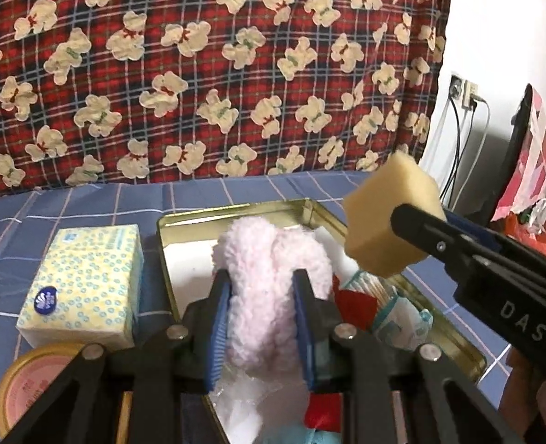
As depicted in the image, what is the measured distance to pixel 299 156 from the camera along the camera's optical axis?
0.551m

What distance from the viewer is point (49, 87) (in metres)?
0.277

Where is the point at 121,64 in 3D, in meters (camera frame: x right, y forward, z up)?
(-0.217, 0.316, 0.225)

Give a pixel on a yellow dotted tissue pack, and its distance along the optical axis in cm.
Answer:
(85, 288), 17.3 cm

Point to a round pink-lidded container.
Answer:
(35,390)

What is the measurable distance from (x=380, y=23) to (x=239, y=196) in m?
0.453

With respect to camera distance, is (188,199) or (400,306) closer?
(400,306)

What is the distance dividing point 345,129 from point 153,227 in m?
0.423

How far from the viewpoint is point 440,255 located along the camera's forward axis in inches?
4.62

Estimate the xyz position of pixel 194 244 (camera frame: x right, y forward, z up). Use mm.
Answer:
(-89, 310, -26)

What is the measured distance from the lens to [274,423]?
15.3 cm

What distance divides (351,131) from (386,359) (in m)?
0.557

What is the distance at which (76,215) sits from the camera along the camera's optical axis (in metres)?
0.332

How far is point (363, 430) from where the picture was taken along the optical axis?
0.147ft

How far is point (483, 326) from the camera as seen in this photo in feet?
0.836

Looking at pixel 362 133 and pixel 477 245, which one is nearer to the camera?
pixel 477 245

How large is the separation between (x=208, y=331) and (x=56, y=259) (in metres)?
0.199

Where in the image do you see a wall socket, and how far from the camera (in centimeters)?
[466,94], 64.7 centimeters

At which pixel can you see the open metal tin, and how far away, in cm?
(445,334), 20.0 cm

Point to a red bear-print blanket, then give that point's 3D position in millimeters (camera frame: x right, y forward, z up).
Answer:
(178,30), at (-137, 325, 279)

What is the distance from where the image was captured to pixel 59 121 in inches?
12.40

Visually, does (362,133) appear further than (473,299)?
Yes

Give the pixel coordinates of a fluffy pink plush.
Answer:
[270, 288]
